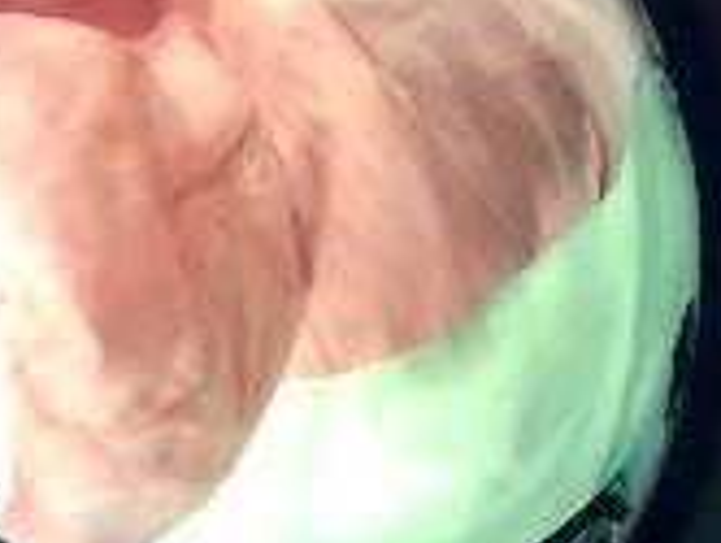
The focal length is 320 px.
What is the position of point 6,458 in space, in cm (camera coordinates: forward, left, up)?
(14.6, 26.9, -19.0)

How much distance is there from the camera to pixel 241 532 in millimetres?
195

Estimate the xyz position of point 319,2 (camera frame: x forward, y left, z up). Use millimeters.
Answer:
(99, 0, 88)

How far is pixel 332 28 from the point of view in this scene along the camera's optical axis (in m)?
0.102

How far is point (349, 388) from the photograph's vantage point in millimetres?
173

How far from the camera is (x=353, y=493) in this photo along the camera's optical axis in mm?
196

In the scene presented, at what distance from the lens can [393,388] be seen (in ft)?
0.585

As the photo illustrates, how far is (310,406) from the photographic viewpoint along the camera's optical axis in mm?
168

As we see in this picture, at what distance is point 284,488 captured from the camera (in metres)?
0.186

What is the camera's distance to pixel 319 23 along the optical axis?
10.1 cm

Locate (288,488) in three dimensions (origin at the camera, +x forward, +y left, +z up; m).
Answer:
(0.187, 0.026, -0.130)

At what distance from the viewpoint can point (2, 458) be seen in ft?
0.477
